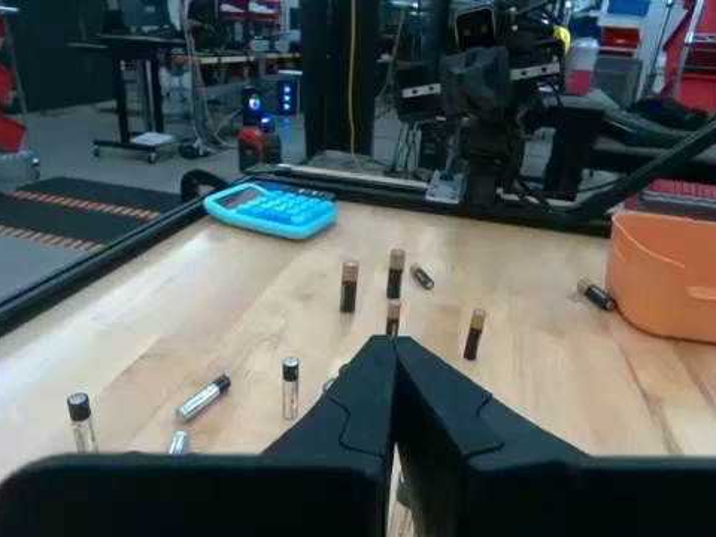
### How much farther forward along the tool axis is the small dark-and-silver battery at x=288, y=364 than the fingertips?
6.5 inches

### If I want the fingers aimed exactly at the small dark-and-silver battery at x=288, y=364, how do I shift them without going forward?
2.0 inches to the left, 3.9 inches down

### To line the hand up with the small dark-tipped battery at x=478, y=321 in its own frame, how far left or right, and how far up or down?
3.4 inches to the right, 4.3 inches down

